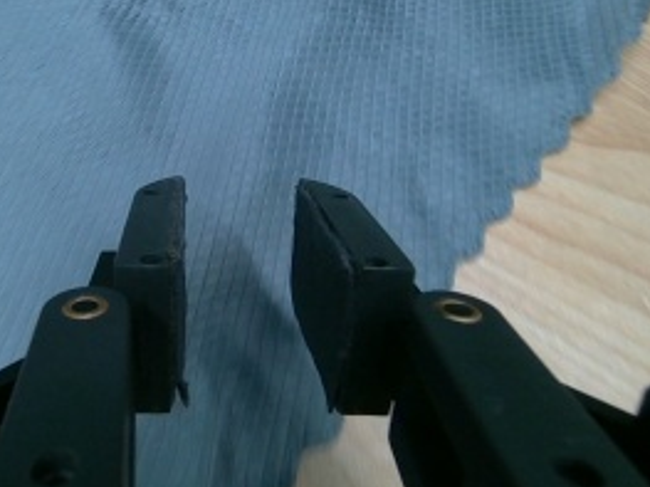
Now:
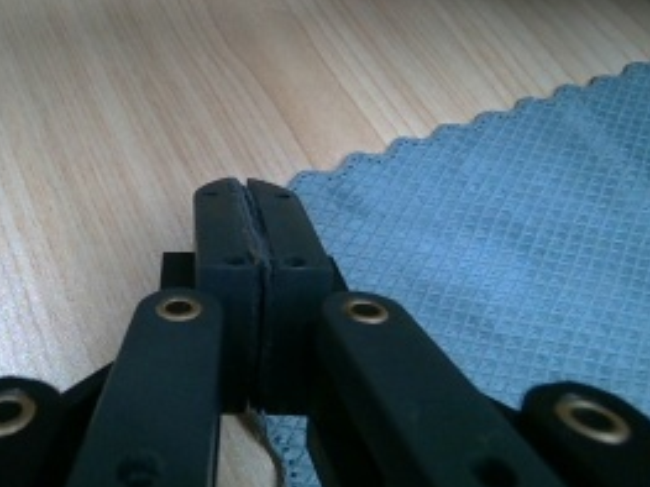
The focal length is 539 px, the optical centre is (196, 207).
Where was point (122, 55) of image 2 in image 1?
out of view
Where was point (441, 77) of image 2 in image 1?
out of view
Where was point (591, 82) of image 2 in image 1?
out of view
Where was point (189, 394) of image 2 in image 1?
on the gripper
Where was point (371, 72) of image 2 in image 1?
out of view
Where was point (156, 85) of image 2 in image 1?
out of view
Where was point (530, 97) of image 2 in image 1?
out of view
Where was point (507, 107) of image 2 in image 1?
out of view
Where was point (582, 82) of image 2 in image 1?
out of view
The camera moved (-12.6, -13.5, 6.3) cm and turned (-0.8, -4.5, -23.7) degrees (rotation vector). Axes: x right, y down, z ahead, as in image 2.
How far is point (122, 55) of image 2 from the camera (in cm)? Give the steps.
In image 1: out of view, so can't triangulate
Depth ≈ 13.5 cm
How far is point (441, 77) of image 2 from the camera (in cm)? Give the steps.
In image 1: out of view, so can't triangulate
Depth ≈ 14.4 cm
